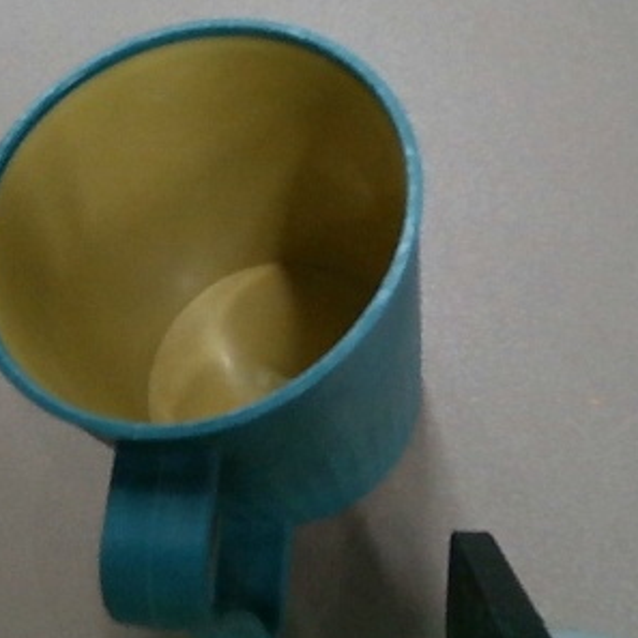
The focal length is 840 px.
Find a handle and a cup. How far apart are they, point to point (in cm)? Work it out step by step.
Handle: pixel (187, 563), depth ≈ 12.5 cm
Cup: pixel (192, 235), depth ≈ 21.8 cm
Gap across the image ≈ 5.3 cm
Depth gap = 21.8 - 12.5 = 9.3 cm
Straight-line distance = sqrt(gap across the image^2 + depth gap^2) = sqrt(5.3^2 + 9.3^2) = 10.7 cm
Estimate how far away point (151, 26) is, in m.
0.299
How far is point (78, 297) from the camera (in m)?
0.189
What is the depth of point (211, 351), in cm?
23.4
